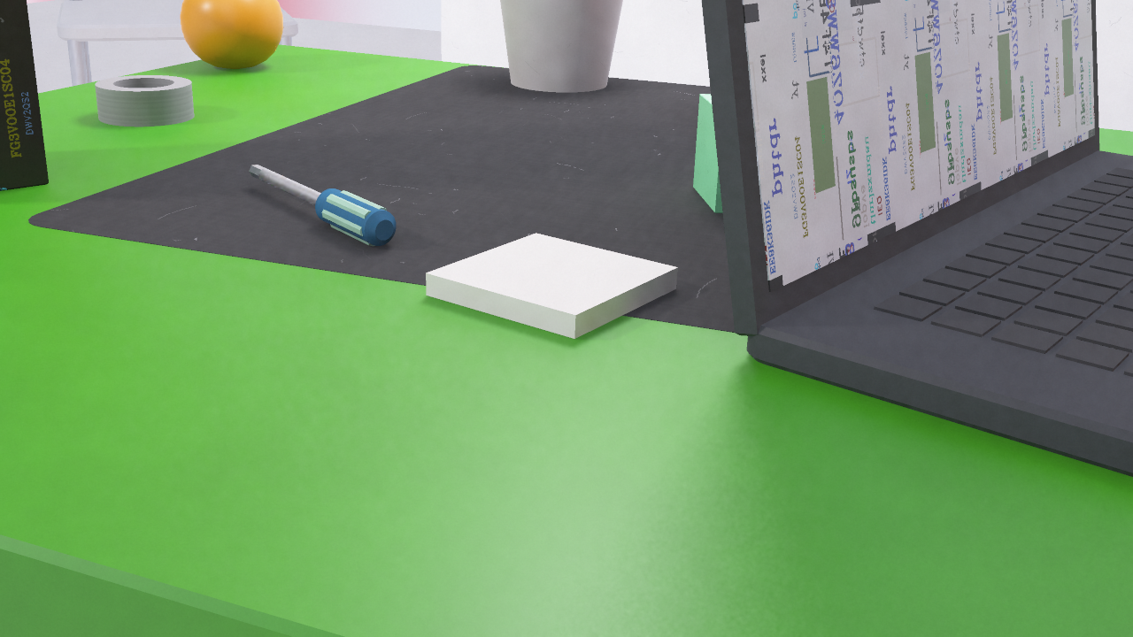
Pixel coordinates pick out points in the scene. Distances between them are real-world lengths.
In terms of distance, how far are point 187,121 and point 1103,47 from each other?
724mm

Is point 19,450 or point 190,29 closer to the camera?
point 19,450

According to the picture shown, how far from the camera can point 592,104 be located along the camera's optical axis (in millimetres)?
751

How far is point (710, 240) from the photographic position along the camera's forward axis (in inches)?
19.35

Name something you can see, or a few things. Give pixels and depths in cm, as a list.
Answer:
- screwdriver [338,209]: 47.7 cm
- tile [552,284]: 41.0 cm

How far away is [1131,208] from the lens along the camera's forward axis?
20.11 inches

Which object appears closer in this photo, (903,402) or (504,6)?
(903,402)

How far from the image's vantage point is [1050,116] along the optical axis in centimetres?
55.9

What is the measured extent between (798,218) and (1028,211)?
0.550 ft

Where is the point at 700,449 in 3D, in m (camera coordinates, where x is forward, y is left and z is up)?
(0.317, -0.035, -0.034)

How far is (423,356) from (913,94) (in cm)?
20.8

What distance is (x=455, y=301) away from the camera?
412 mm

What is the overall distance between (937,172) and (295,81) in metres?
0.468

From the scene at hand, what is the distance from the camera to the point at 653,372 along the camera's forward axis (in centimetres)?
36.4

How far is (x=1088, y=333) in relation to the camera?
369 millimetres

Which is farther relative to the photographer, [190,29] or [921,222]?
[190,29]

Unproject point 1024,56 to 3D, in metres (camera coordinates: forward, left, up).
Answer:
(0.530, -0.199, 0.114)

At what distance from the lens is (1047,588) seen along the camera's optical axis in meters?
0.261
